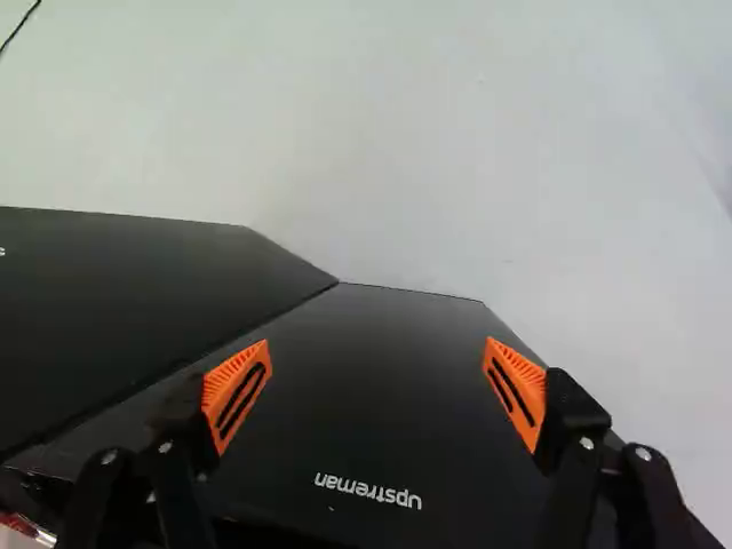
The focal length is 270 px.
the surface at (468, 112) camera distance: 80.7 centimetres.
larger camera distance the surface at (567, 476) or the surface at (461, 528): The surface at (461, 528).
the surface at (598, 101) distance from lens: 75.3 centimetres.
front-most of the surface at (345, 424), the surface at (101, 187): The surface at (345, 424).
the surface at (238, 501) depth from viewpoint: 15.8 centimetres.
